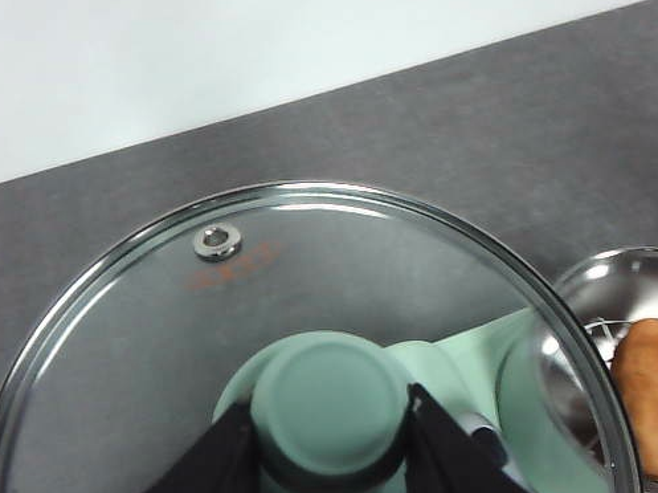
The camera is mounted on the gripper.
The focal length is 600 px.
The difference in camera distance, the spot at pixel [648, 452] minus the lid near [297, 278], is 0.148 m.
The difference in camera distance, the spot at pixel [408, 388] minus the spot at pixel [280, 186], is -0.061 m.
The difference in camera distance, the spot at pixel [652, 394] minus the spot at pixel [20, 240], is -0.206 m.
